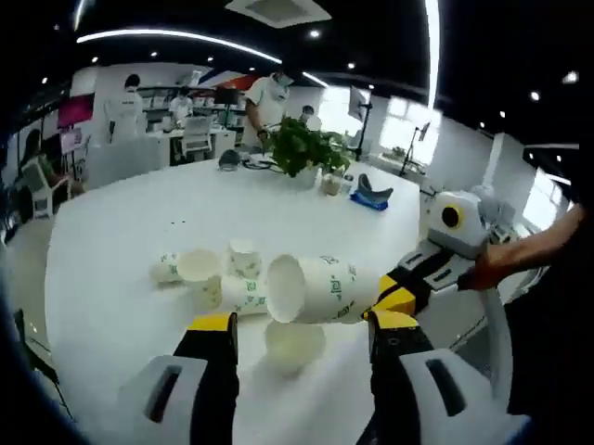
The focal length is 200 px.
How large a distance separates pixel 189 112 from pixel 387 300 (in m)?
4.510

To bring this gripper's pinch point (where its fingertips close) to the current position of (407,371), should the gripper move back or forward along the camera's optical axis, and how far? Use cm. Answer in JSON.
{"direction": "back", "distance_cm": 7.9}

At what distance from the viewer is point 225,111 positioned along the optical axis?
3536mm

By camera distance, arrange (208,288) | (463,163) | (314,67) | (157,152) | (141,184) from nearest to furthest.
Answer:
(208,288) → (141,184) → (157,152) → (463,163) → (314,67)

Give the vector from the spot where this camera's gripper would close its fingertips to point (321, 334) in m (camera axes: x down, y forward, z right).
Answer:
(0.086, 0.087, 0.027)

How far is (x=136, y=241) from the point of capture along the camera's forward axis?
0.378m

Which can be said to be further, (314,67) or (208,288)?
(314,67)

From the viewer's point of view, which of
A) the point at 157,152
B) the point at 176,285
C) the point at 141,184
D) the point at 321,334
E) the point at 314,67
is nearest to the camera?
the point at 321,334

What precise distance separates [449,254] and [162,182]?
98.8 centimetres

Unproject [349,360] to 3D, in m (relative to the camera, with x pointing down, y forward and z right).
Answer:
(0.219, 0.249, 0.077)

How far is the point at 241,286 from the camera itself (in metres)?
0.277

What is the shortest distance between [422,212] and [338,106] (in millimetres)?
3956

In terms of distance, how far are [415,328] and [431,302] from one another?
10.6cm

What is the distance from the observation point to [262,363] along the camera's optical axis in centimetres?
22.9

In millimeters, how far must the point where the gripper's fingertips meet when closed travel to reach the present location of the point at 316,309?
18

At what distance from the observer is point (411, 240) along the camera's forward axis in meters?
0.632

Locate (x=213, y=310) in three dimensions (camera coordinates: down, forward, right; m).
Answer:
(0.153, 0.293, -0.154)

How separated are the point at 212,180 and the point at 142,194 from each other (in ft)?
1.088

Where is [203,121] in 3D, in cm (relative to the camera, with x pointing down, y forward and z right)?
(-155.8, 248.1, -150.9)

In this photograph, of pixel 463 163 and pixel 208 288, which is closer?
pixel 208 288

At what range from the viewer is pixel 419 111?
13.486ft

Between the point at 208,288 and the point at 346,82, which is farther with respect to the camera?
the point at 346,82

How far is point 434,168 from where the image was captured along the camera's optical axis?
4.311 meters

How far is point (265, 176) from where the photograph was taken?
965 millimetres

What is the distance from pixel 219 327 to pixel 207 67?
6472 mm

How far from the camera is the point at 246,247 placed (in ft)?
1.080

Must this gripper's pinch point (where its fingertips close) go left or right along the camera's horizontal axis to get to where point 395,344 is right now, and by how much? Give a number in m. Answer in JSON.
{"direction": "right", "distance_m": 0.042}
